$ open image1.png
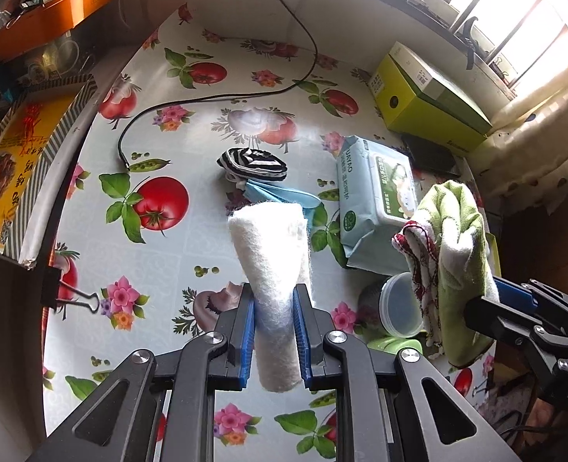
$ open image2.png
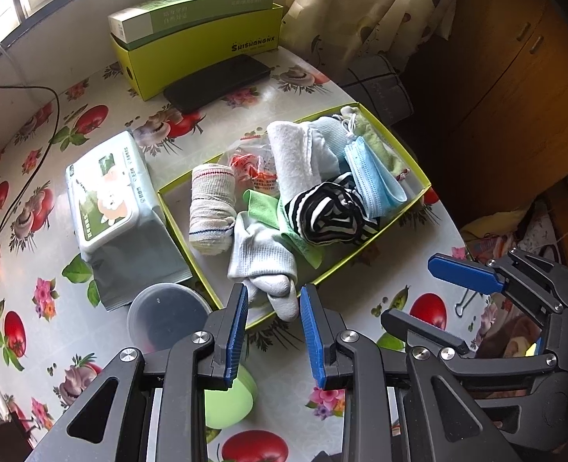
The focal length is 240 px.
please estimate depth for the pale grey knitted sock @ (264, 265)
~18.6 cm
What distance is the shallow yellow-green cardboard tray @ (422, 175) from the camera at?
~27.0 cm
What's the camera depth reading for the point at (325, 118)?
~26.3 cm
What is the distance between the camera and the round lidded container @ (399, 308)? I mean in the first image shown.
~22.1 cm
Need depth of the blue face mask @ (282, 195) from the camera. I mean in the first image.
~26.4 cm
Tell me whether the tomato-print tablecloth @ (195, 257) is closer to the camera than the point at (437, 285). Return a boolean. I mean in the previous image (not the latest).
false
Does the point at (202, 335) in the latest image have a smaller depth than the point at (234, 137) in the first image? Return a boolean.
true
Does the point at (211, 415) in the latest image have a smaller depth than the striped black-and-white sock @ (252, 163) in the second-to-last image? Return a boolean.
true
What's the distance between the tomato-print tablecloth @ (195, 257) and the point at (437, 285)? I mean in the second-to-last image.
~22.2 cm
